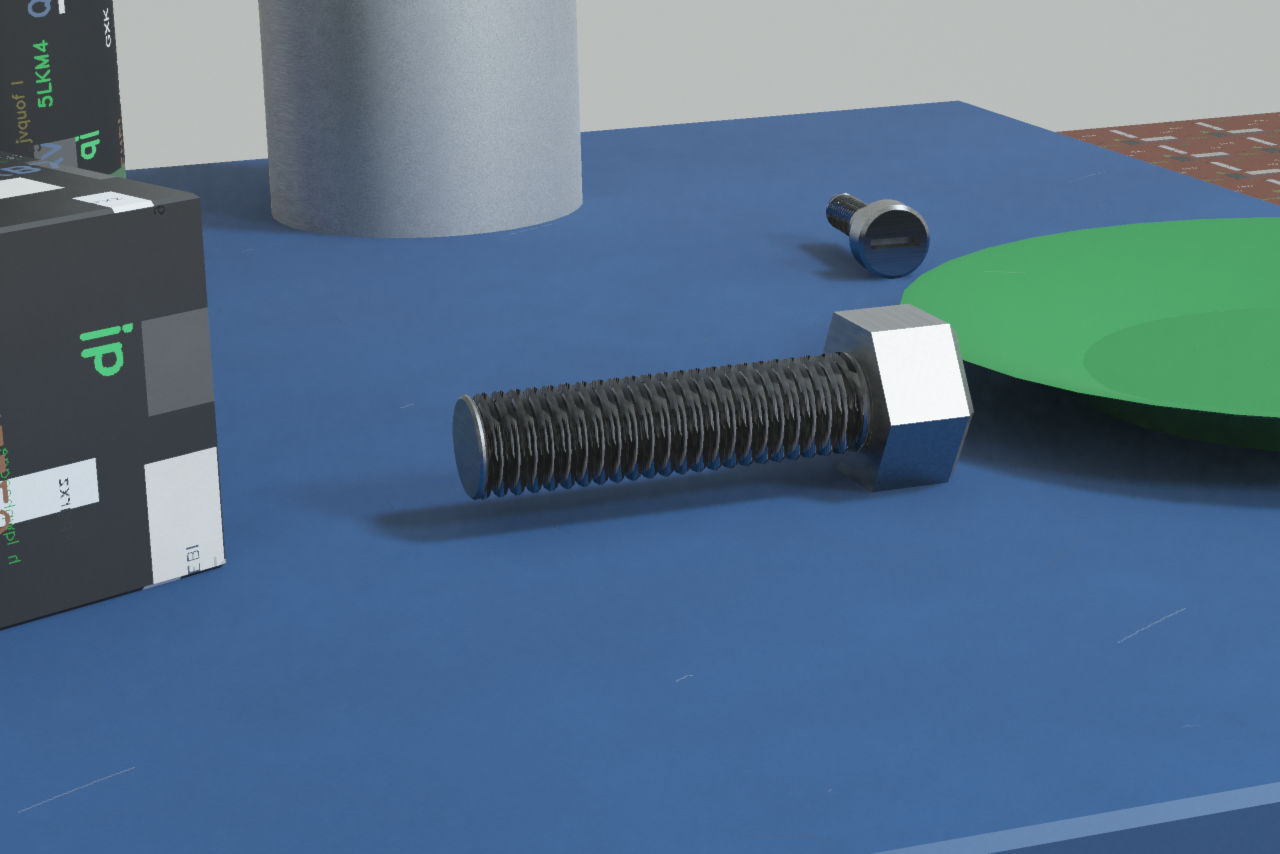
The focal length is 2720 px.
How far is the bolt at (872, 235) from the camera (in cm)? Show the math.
True size ≈ 1.8 cm
Edges: (856, 260), (895, 201)
Size in pixels = √((895 − 856)² + (260 − 201)²) = 71 px
Depth = focal length × true size / size in pixels = 2720 × 1.8 / 71 = 69.0 cm
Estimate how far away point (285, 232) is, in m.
0.762
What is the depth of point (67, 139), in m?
0.617
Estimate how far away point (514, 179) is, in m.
0.755
